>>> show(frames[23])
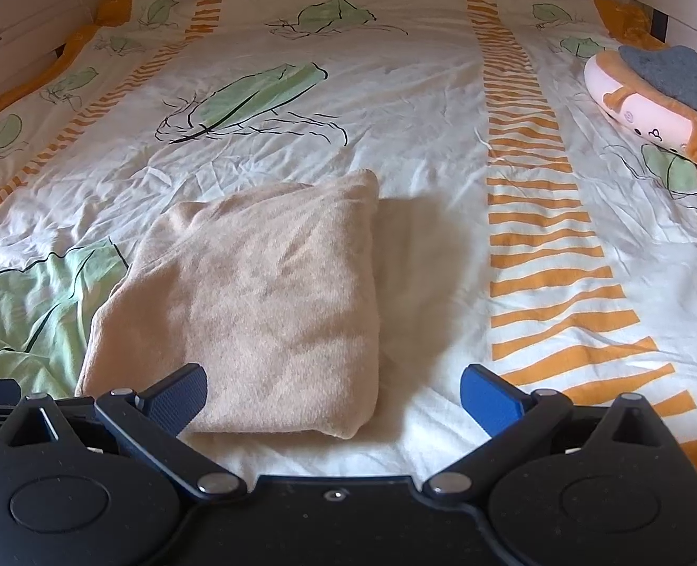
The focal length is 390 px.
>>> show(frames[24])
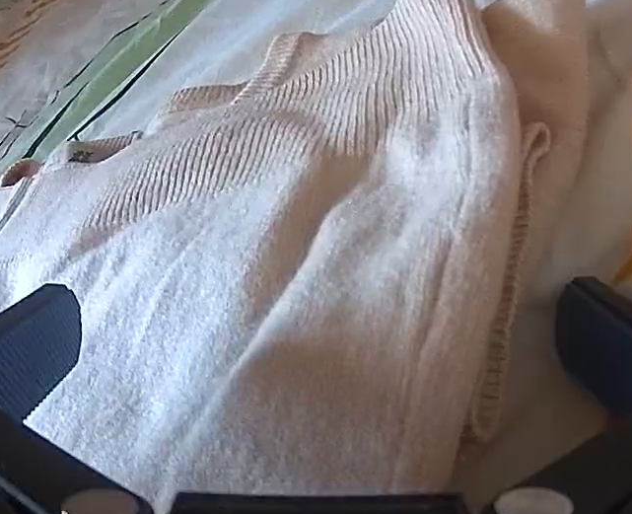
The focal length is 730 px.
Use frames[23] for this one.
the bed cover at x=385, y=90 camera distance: 533 mm.
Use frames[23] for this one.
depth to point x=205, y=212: 318 mm.
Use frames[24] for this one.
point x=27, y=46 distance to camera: 805 mm.
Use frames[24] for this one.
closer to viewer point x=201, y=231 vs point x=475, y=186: Point x=475, y=186.
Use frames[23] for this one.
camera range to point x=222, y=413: 193 mm.
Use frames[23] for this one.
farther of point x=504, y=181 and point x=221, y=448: Point x=504, y=181.
